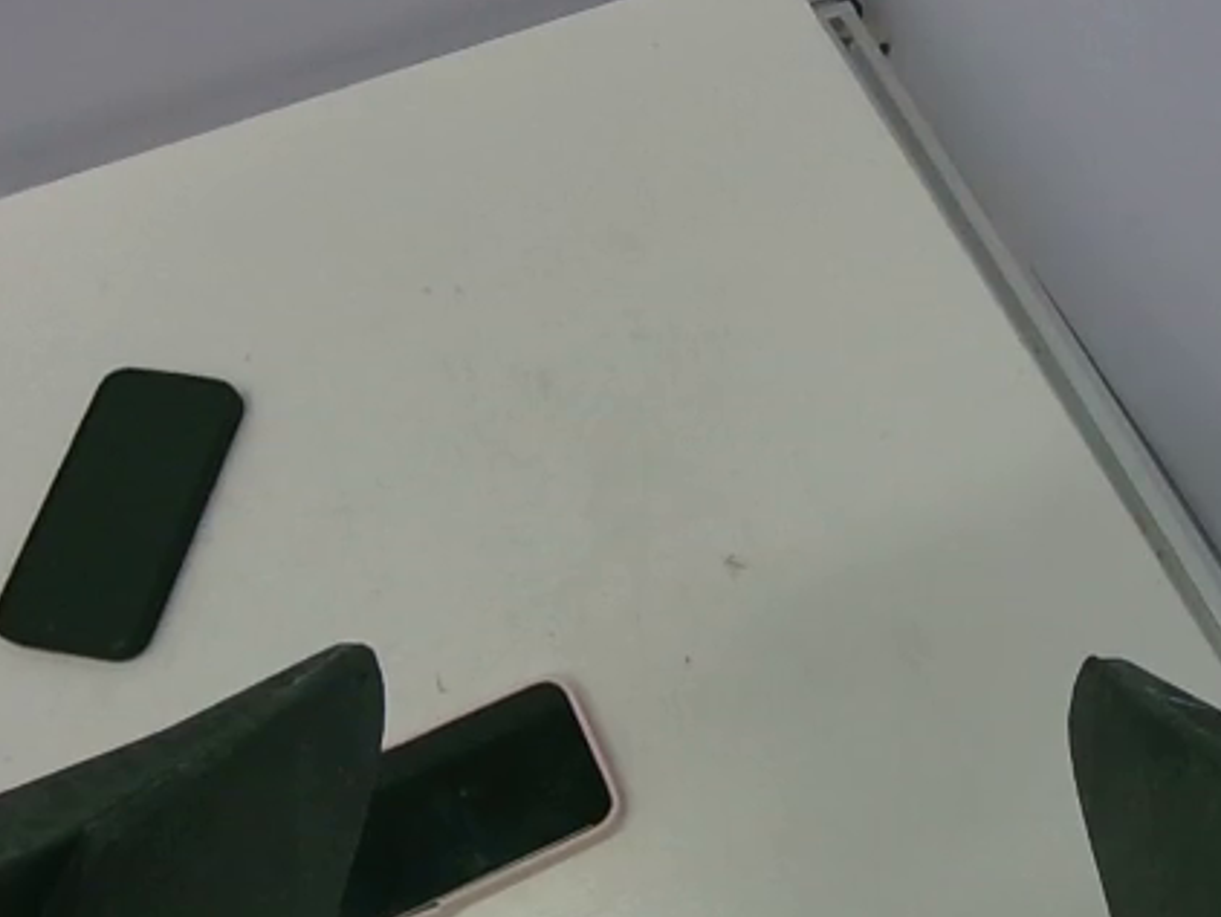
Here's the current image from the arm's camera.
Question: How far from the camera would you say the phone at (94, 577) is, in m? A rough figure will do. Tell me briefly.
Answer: The estimated depth of the phone at (94, 577) from the camera is 0.53 m.

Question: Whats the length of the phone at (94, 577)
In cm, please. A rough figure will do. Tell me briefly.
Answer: Physically, the phone at (94, 577) is about 15 cm in length.

